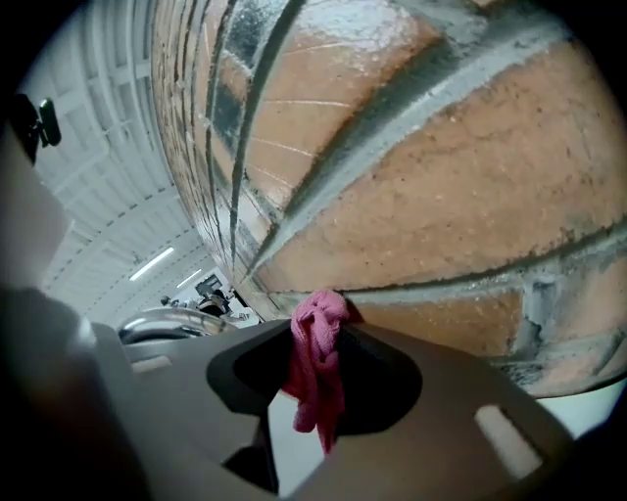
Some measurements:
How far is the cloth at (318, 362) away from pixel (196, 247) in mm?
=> 5321 mm
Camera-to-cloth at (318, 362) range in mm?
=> 79 mm
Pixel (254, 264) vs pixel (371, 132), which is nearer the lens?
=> pixel (371, 132)
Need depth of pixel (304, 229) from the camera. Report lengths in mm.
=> 90 mm
